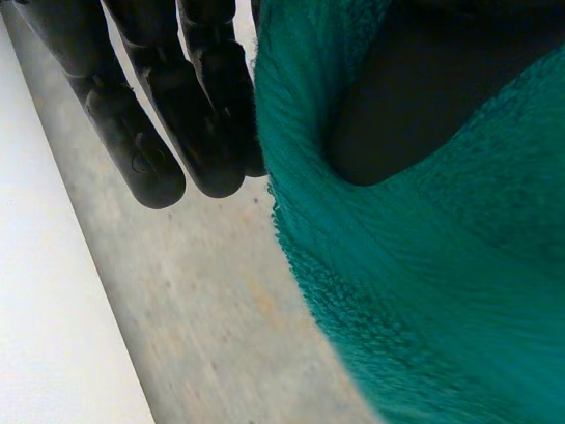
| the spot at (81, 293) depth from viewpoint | 0.607 metres |
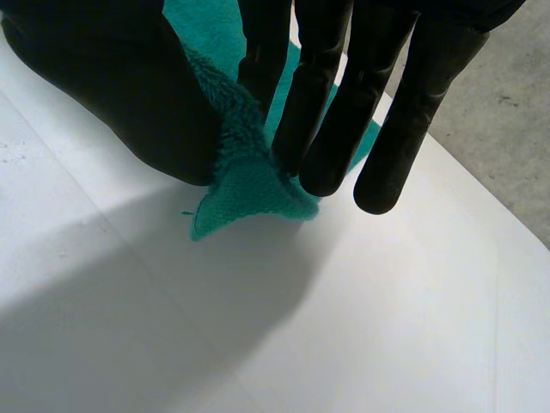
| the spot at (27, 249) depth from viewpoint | 0.122 metres |
